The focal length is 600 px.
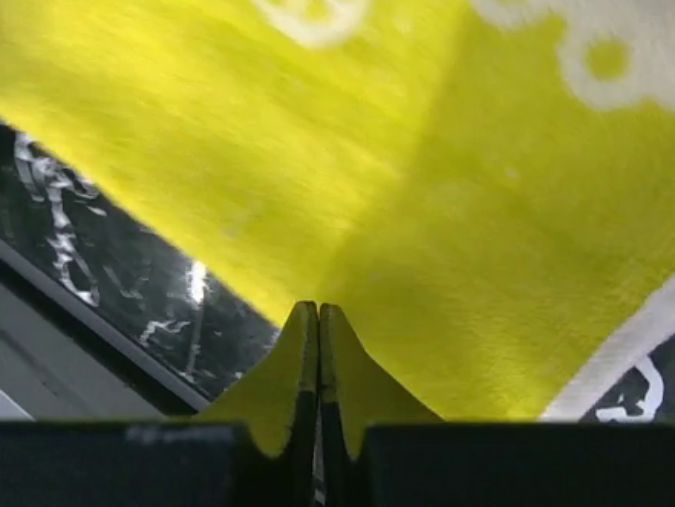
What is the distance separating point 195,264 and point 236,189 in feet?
0.233

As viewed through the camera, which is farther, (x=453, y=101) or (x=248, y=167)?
(x=248, y=167)

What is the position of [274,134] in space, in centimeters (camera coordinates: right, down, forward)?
(-1.6, -3.1, 15.3)

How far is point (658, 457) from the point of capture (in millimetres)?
34

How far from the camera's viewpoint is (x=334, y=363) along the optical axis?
103mm

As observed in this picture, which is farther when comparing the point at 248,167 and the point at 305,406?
the point at 248,167

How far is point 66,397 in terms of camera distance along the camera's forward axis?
0.358 metres

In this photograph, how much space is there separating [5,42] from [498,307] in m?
0.170

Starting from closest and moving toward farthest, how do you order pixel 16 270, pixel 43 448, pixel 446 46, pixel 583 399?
pixel 43 448
pixel 446 46
pixel 583 399
pixel 16 270

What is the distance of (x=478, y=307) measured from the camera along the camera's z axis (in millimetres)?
143

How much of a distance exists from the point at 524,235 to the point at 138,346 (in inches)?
8.38

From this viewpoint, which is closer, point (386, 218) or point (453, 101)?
point (453, 101)

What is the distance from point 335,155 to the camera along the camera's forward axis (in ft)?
0.483

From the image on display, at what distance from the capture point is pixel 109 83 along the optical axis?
0.174 m

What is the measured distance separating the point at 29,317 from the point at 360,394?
0.302 metres

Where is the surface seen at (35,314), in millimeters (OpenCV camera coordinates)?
(-167, 34, 327)

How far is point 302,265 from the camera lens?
0.163 meters

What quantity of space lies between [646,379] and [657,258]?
1.92 inches

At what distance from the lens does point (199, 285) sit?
233 millimetres

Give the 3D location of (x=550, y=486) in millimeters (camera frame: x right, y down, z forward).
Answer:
(11, 13, 33)

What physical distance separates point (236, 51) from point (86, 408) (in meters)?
0.275

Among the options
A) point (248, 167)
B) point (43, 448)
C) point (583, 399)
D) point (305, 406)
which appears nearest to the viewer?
point (43, 448)

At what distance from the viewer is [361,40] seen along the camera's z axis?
0.421 ft
